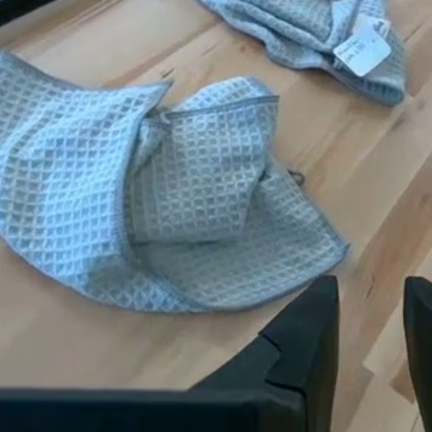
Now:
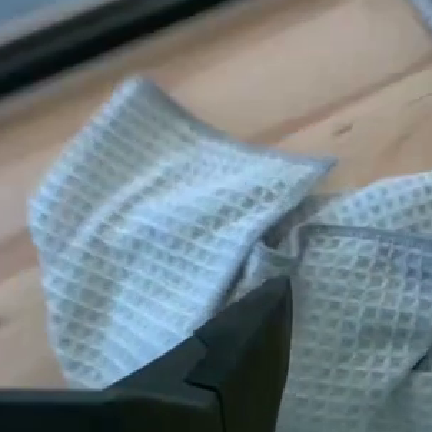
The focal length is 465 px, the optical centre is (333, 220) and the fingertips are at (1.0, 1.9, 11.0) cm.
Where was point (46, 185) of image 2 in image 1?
out of view
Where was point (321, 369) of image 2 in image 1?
[207, 189]
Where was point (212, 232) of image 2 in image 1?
[105, 130]
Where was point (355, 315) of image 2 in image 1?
[216, 153]
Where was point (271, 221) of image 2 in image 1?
[145, 111]
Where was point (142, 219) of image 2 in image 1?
[46, 137]
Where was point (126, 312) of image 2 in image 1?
[57, 195]
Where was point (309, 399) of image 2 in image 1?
[205, 210]
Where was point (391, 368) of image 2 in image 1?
[247, 178]
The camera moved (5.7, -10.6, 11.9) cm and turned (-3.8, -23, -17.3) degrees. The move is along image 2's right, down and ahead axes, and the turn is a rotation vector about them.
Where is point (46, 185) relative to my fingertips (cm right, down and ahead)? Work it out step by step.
In image 1: out of view, so can't triangulate
Depth ≈ 22.4 cm
Right of the camera ≈ -14.0 cm
Down from the camera ≈ -1.7 cm
From the fingertips = (right, down, depth) − fingertips = (-14.0, -1.7, 22.4) − (1.0, 1.9, 11.0) = (-15.0, -3.6, 11.4) cm
Between the fingers? no
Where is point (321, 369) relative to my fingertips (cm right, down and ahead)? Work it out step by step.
In image 1: (207, 189)
Lens distortion: small
With the camera's turn undone = (207, 189) rotated by (3.8, 23, 17.3) degrees = (413, 151)
Parallax in y = 151 − 369 = -218 px
Pixels from centre = 151 − 220 = -69 px
Depth = (focal length × move down − pixels from centre × move ahead) / parallax = (465 × (-10.6) − (-69) × 11.9) / (-218) = (-4929 − (-821.1)) / (-218) = -4107.9 / (-218) = 18.8 cm
Right of the camera = (x − centre x) × depth / focal length = (321 − 333) × 18.8 / 465 = -0.5 cm
Down from the camera = (y − centre y) × depth / focal length = (369 − 220) × 18.8 / 465 = 6.0 cm
From the fingertips = (right, down, depth) − fingertips = (-0.5, 6.0, 18.8) − (1.0, 1.9, 11.0) = (-1.5, 4.1, 7.8) cm
Between the fingers? no
